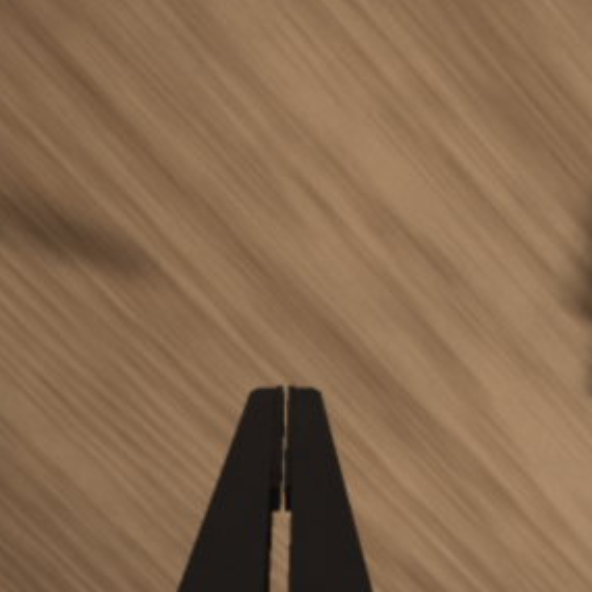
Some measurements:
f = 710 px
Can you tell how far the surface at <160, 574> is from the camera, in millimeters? ~184 millimeters
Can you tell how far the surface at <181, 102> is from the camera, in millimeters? ~125 millimeters
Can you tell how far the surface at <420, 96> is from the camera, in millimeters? ~110 millimeters
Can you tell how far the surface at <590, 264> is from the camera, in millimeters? ~111 millimeters
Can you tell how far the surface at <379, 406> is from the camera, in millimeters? ~138 millimeters
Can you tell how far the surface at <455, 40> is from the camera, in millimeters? ~105 millimeters
